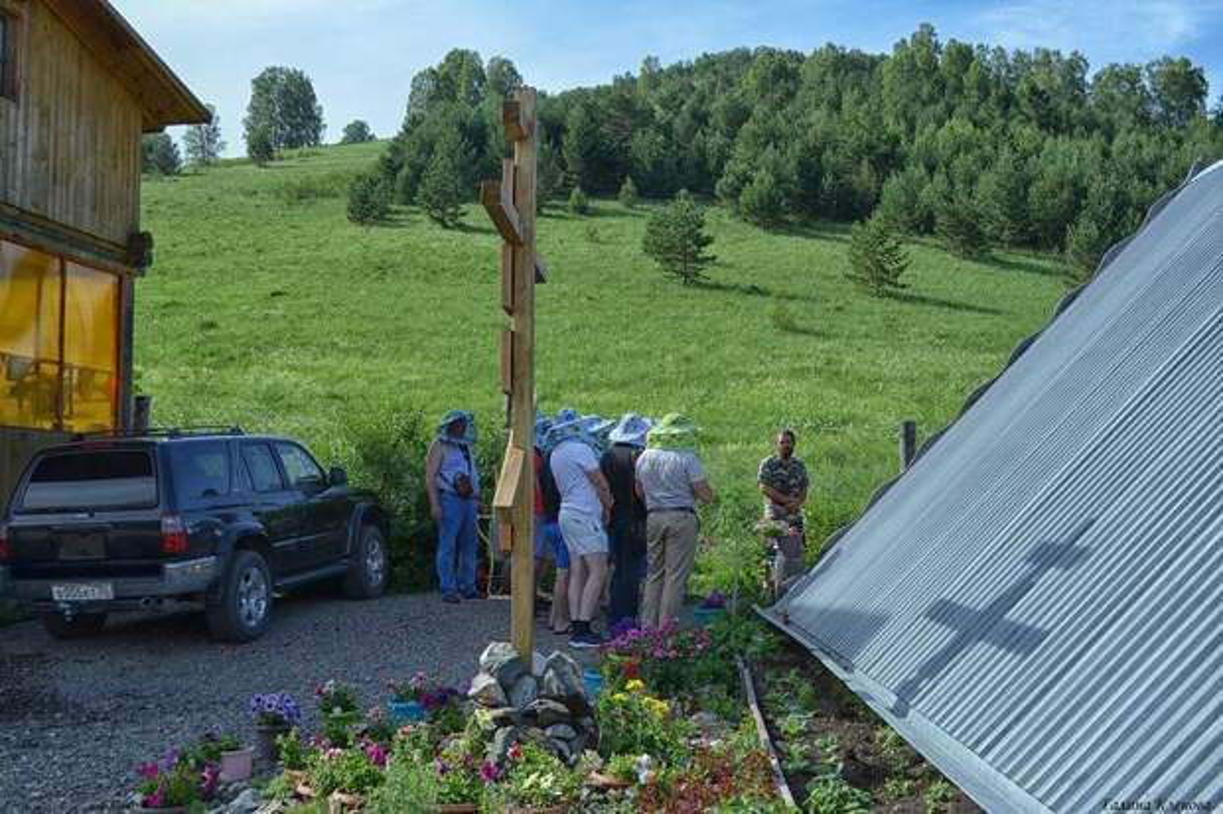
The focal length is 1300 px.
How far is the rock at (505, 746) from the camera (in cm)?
609.4
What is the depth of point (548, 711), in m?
6.426
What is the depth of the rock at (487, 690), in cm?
659.4
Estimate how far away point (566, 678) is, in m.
6.598
